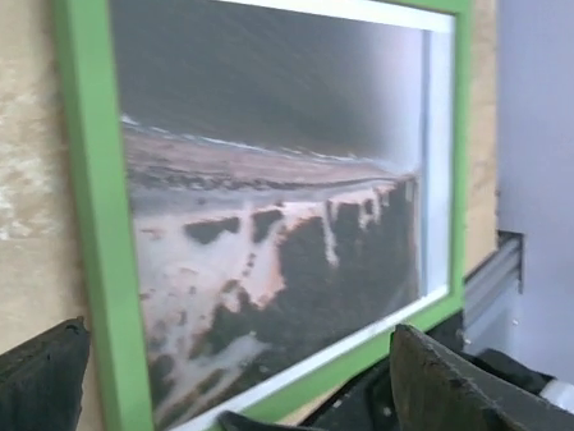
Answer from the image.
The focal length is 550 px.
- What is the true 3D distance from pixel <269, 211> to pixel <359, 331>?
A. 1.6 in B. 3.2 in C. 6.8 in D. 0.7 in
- C
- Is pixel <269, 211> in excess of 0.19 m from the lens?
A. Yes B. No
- A
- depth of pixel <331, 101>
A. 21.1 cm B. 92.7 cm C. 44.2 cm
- C
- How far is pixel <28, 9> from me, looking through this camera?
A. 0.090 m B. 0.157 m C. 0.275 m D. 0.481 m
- C
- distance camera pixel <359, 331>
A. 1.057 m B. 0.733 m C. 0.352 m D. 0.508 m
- D
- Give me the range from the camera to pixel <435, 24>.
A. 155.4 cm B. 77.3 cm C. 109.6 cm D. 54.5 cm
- D
